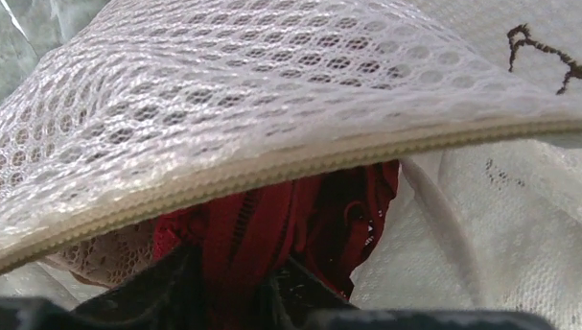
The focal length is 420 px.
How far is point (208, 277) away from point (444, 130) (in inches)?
2.65

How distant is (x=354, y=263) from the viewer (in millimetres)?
124

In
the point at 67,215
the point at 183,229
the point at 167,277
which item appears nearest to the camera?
the point at 67,215

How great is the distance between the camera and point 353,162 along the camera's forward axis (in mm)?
68

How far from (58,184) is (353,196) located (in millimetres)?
78

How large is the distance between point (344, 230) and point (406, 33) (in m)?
0.058

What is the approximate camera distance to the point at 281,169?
66mm

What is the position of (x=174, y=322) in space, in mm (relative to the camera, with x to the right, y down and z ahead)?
(-18, 24, 62)

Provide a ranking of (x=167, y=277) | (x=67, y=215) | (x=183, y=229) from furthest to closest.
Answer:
1. (x=183, y=229)
2. (x=167, y=277)
3. (x=67, y=215)

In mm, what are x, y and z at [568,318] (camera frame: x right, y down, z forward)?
(67, 37, 105)

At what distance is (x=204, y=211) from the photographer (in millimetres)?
104

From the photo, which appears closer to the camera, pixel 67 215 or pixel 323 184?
pixel 67 215

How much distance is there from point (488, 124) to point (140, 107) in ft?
0.200

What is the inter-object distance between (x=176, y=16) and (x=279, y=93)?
44 millimetres

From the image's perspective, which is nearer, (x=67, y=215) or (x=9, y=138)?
(x=67, y=215)

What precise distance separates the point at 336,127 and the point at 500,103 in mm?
26

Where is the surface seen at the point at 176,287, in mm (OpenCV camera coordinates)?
(-24, 25, 83)

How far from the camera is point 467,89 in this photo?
73mm

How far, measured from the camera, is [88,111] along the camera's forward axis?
83 millimetres

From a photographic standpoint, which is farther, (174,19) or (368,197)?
(368,197)

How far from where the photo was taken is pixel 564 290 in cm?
10.6

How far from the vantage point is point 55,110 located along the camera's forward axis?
0.286ft

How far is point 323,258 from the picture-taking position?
122 millimetres
